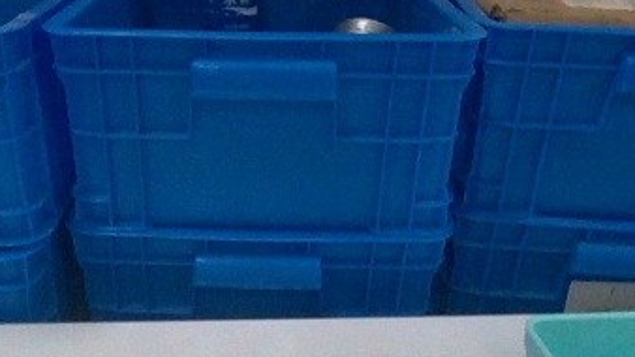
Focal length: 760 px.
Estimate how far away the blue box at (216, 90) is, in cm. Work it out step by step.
Physical size ≈ 28.8 cm
Opposite edges: (65, 88), (460, 94)
Apparent size = √((460 − 65)² + (94 − 88)²) = 395 px
Distance from the camera = focal length × physical size / apparent size = 760 × 28.8 / 395 = 55.4 cm
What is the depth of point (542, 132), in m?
0.609
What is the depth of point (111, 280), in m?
0.638
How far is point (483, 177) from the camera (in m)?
0.632
